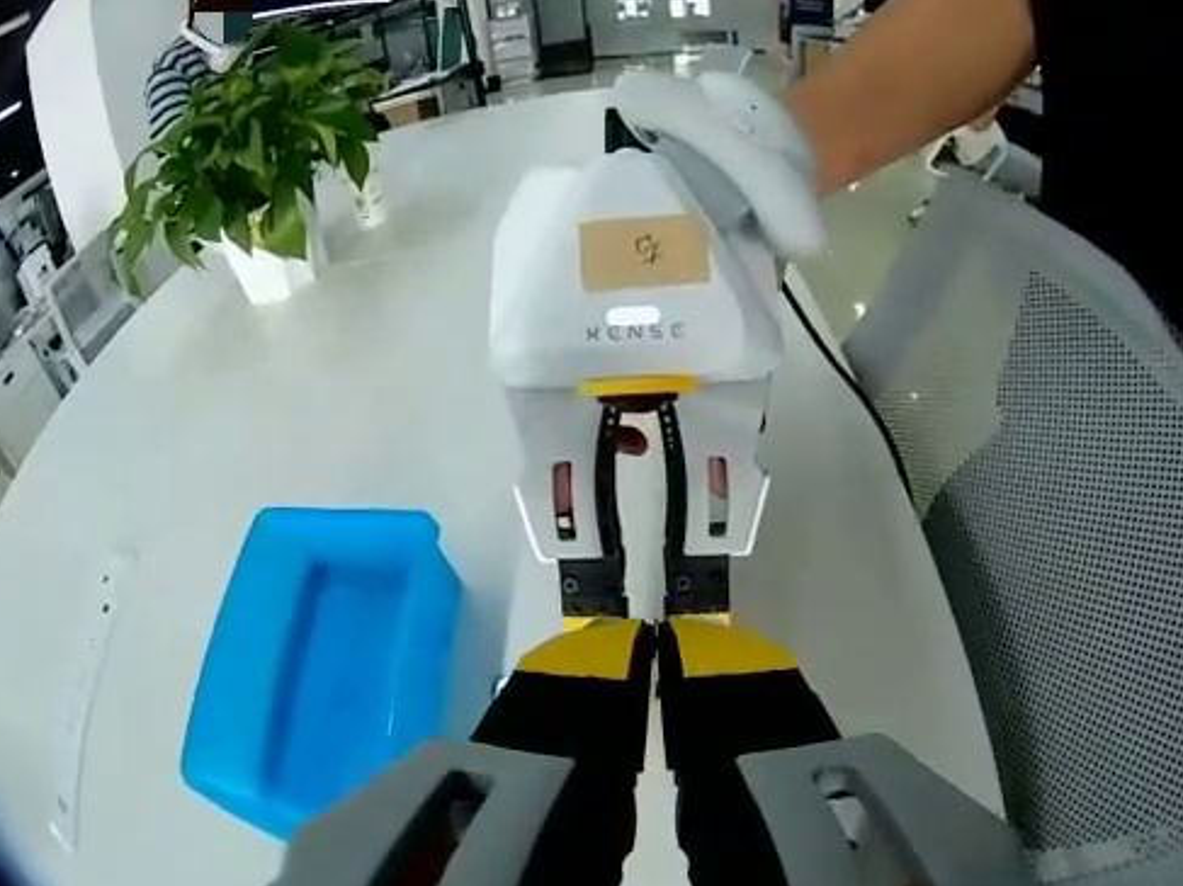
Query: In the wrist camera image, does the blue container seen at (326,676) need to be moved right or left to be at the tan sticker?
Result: right
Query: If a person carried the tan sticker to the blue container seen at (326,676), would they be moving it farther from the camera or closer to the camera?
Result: farther
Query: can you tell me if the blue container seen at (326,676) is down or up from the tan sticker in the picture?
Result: down
